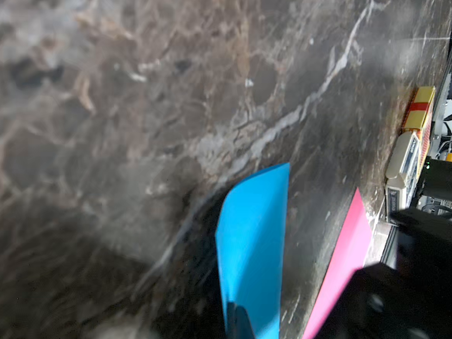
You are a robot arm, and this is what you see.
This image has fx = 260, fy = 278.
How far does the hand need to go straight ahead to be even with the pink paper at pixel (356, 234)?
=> I'd say 12.3cm.
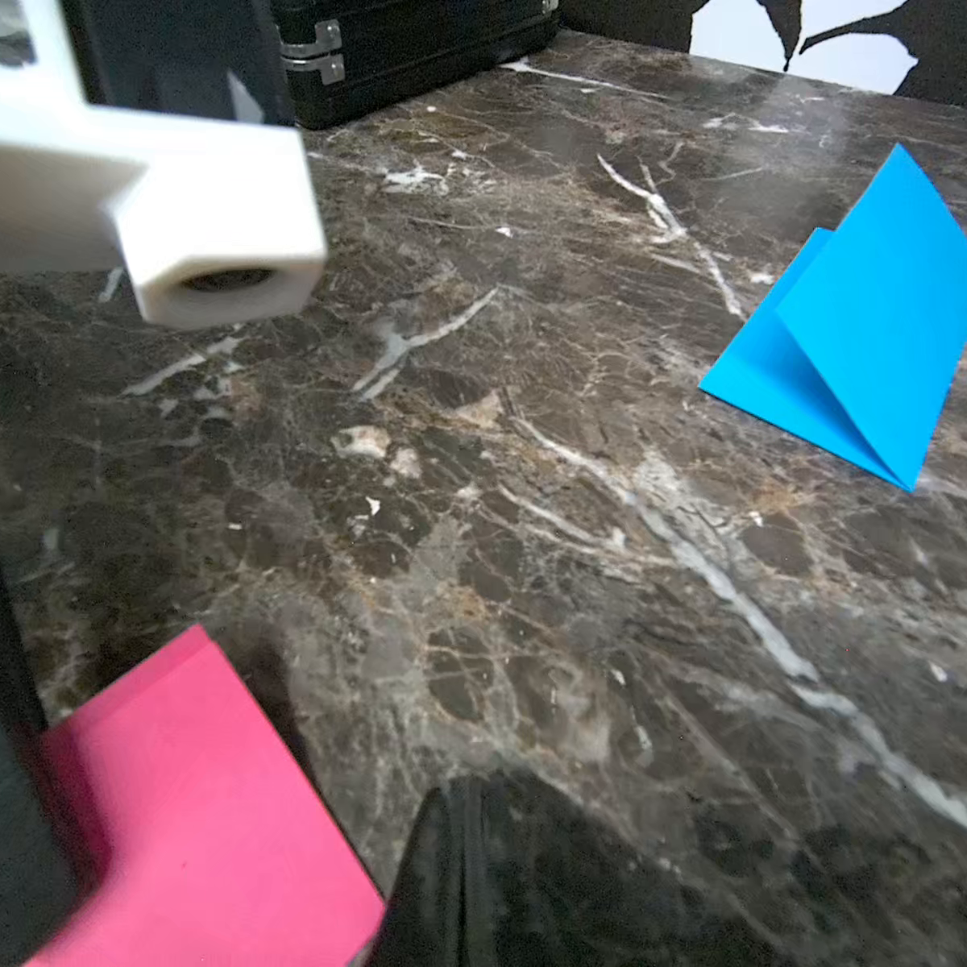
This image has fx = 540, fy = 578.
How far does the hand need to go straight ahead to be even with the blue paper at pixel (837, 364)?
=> I'd say 8.1cm.
